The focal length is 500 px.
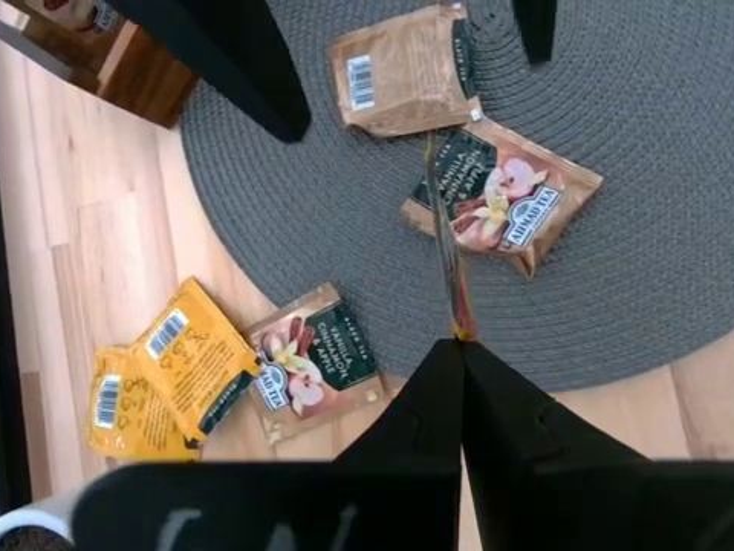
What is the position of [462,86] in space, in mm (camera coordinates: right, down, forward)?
(48, -94, 244)

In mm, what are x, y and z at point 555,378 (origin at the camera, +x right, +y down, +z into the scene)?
(89, 49, 225)

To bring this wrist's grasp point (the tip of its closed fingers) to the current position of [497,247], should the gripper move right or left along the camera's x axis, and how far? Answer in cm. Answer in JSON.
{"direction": "right", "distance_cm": 4.1}

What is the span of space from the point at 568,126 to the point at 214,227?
200mm

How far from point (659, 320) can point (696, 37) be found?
131mm

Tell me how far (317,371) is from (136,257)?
0.139 metres

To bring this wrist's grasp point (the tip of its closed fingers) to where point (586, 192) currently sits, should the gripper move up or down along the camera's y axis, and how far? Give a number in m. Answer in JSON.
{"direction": "up", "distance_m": 0.059}

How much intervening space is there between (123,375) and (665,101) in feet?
1.067

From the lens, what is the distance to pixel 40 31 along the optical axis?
282mm

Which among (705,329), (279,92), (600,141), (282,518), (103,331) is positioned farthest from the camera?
(103,331)

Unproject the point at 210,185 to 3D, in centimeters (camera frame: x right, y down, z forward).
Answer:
(-9.0, -5.2, 29.8)

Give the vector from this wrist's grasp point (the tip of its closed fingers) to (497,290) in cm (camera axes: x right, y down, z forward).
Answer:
(4.3, -1.3, 12.9)

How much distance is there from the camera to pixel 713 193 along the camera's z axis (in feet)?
0.673

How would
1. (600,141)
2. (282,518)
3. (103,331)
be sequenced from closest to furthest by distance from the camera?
(282,518), (600,141), (103,331)

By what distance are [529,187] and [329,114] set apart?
0.117 meters

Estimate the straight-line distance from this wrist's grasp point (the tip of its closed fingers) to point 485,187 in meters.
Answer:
0.147

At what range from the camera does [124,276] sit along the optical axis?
0.319 meters

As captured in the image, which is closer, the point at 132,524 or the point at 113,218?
the point at 132,524

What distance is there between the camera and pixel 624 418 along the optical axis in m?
0.215

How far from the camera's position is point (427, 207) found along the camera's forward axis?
24.3 cm

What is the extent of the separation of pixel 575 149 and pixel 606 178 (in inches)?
0.79

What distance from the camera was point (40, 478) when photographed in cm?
33.5

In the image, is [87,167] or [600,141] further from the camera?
[87,167]

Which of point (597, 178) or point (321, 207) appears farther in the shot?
point (321, 207)

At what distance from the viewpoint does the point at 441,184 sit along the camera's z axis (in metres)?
0.243

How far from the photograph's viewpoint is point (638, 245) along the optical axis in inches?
8.47

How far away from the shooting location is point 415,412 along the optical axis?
0.071m
